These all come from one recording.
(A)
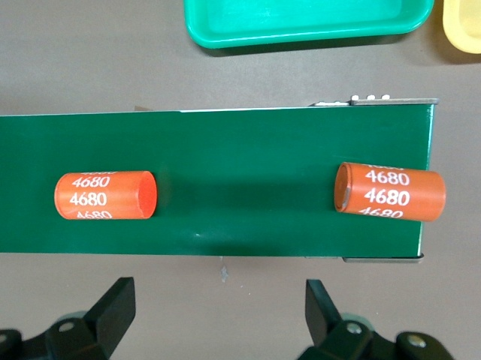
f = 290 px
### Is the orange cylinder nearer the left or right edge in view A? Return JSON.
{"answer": "right"}

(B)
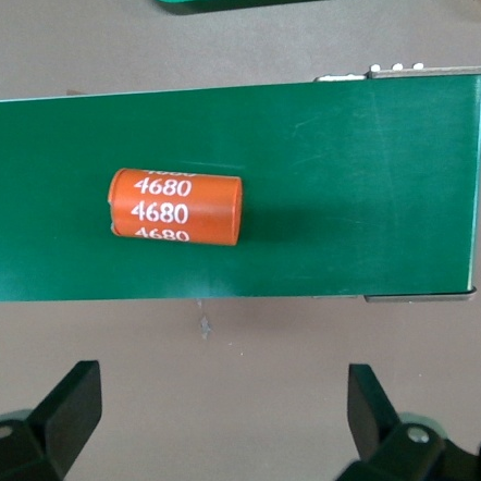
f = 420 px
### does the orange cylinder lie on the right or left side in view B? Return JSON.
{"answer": "left"}

